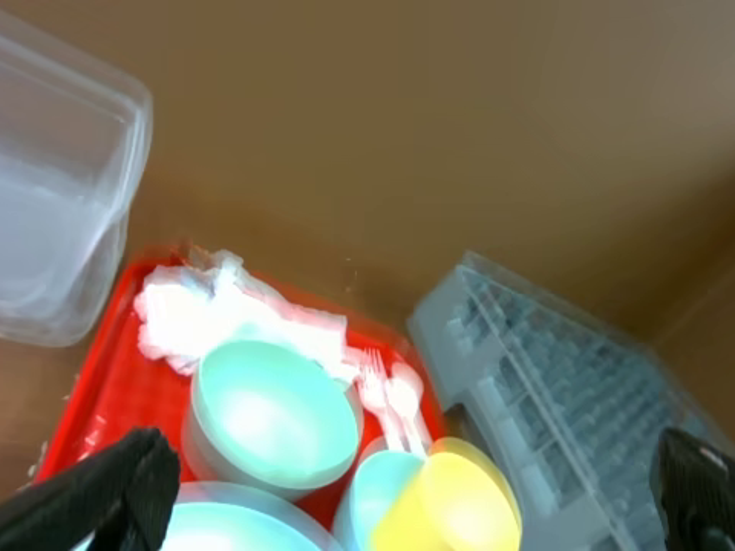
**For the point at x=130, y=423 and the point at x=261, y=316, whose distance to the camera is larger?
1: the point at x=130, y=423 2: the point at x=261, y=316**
2

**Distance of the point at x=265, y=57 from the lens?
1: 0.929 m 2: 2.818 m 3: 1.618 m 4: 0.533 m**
4

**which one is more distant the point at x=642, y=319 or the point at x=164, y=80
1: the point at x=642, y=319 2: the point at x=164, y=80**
1

